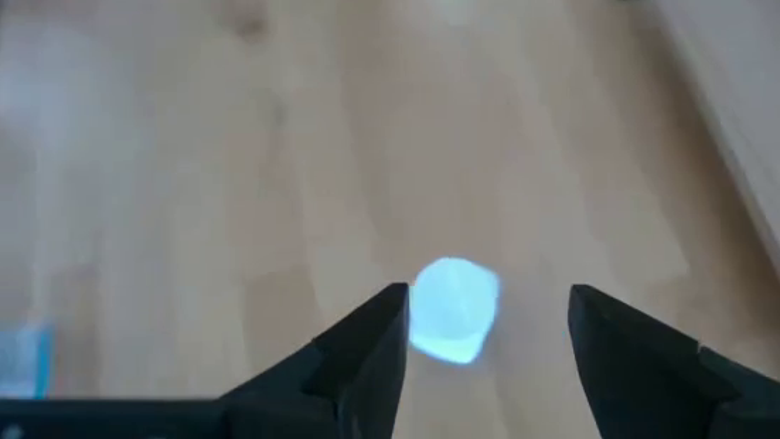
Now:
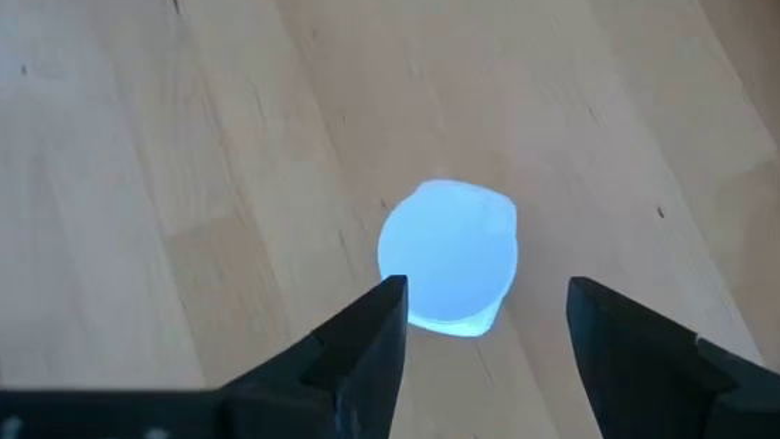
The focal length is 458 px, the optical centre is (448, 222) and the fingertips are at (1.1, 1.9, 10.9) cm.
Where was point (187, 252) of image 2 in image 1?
[259, 292]
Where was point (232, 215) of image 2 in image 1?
[296, 268]
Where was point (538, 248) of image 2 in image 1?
[515, 313]
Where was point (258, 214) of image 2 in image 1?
[315, 270]
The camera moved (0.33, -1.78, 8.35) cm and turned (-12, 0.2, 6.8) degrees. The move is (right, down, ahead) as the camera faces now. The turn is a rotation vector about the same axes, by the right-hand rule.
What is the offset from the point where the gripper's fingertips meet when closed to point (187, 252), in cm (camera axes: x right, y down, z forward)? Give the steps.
Match in image 1: (259, 292)
Lens distortion: small
Without the rotation = (259, 292) rotated by (12, -0.2, -6.8) degrees = (264, 217)
Parallax in x = 264 − 187 = 77 px
Pixels from centre = 264 − 448 = -184 px
Depth = (focal length × move right − pixels from centre × move ahead) / parallax = (458 × 0.33 − (-184) × 8.35) / 77 = (151.14 − (-1536.4)) / 77 = 1687.54 / 77 = 21.9 cm
Right of the camera = (x − centre x) × depth / focal length = (187 − 448) × 21.9 / 458 = -12.5 cm
Down from the camera = (y − centre y) × depth / focal length = (252 − 222) × 21.9 / 458 = 1.4 cm
From the fingertips = (right, down, depth) − fingertips = (-12.5, 1.4, 21.9) − (1.1, 1.9, 10.9) = (-13.6, -0.5, 11.0) cm
Between the fingers? no
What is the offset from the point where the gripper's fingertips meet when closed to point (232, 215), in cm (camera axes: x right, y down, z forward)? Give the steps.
Match in image 1: (296, 268)
Lens distortion: small
Without the rotation = (296, 268) rotated by (12, -0.2, -6.8) degrees = (296, 190)
Parallax in x = 296 − 232 = 64 px
Pixels from centre = 296 − 448 = -152 px
Depth = (focal length × move right − pixels from centre × move ahead) / parallax = (458 × 0.33 − (-152) × 8.35) / 64 = (151.14 − (-1269.2)) / 64 = 1420.34 / 64 = 22.2 cm
Right of the camera = (x − centre x) × depth / focal length = (232 − 448) × 22.2 / 458 = -10.5 cm
Down from the camera = (y − centre y) × depth / focal length = (215 − 222) × 22.2 / 458 = -0.3 cm
From the fingertips = (right, down, depth) − fingertips = (-10.5, -0.3, 22.2) − (1.1, 1.9, 10.9) = (-11.6, -2.2, 11.3) cm
Between the fingers? no
